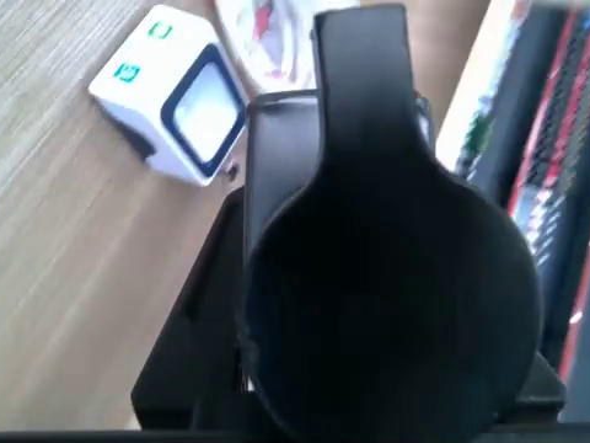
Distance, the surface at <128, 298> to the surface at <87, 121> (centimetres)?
21.0
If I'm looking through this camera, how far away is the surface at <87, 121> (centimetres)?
30.0
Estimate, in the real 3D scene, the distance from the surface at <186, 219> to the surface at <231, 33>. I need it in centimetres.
21.6
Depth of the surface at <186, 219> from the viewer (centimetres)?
48.2
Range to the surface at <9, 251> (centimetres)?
27.9
